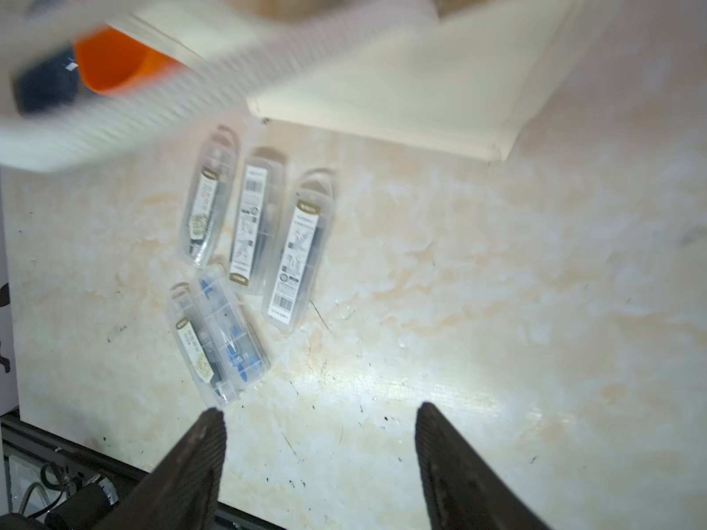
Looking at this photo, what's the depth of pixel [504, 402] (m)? Around 0.25 m
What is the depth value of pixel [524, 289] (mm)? Around 242 mm
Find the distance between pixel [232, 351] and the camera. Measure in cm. Around 30 cm
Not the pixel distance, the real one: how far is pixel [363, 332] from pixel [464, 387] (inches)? Around 4 in
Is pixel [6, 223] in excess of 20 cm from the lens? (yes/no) Yes
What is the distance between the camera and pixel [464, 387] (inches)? Around 10 in
